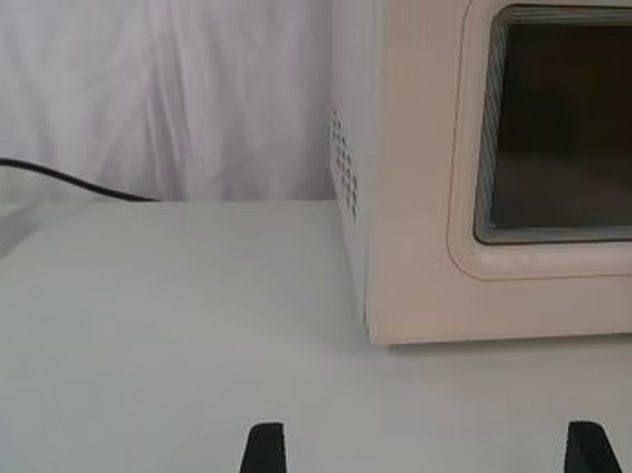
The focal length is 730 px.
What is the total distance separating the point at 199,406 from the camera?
37.9 cm

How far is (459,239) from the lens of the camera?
0.370 meters

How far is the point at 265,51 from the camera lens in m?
0.645

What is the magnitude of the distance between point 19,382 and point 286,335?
14.5cm

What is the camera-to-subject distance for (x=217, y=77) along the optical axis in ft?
2.146

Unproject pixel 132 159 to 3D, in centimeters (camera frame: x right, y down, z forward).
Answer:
(-16.9, -7.2, 68.5)

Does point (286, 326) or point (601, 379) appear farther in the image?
point (286, 326)

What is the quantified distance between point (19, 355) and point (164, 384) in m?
0.092

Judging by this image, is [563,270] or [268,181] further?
[268,181]

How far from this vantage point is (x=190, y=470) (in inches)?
13.32

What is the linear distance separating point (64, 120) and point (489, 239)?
0.443 metres

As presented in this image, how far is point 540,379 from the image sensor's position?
38.6 cm

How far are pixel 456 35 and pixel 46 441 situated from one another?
0.271 metres

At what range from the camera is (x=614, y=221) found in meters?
0.377

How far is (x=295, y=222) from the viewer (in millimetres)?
582

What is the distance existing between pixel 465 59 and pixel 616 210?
12.4 centimetres

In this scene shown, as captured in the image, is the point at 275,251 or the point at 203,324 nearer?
the point at 203,324

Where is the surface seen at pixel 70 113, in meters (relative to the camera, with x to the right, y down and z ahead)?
(-0.219, -0.111, 0.665)

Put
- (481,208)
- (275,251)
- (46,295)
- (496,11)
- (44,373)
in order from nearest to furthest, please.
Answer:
(496,11) < (481,208) < (44,373) < (46,295) < (275,251)

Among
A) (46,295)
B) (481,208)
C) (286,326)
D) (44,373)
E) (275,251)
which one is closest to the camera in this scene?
(481,208)

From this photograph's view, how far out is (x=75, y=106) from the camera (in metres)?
0.662

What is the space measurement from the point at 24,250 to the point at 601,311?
403mm

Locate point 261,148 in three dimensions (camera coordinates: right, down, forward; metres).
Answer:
(-0.050, -0.083, 0.685)
